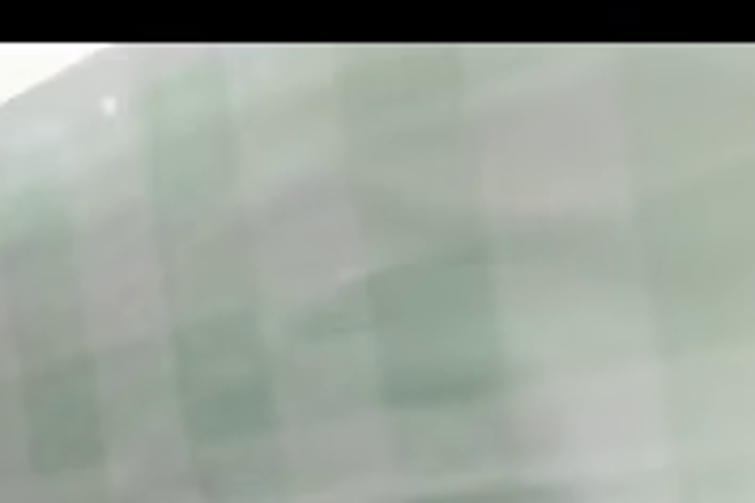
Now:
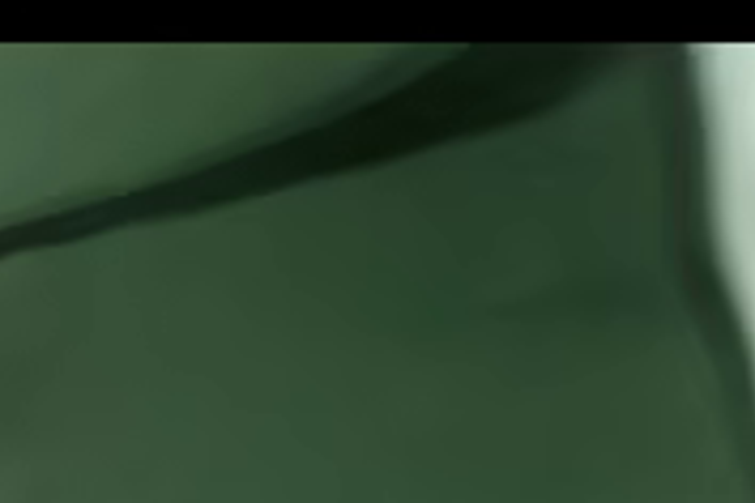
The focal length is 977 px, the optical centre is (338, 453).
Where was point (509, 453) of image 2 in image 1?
out of view
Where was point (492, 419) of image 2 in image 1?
out of view
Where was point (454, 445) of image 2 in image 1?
out of view
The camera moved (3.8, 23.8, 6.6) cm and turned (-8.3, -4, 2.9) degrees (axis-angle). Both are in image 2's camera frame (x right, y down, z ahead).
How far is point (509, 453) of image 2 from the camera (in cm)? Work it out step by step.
Match in image 1: out of view, so can't triangulate
Estimated depth: about 26.7 cm
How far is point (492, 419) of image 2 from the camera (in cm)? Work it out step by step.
Match in image 1: out of view, so can't triangulate
Estimated depth: about 26.7 cm
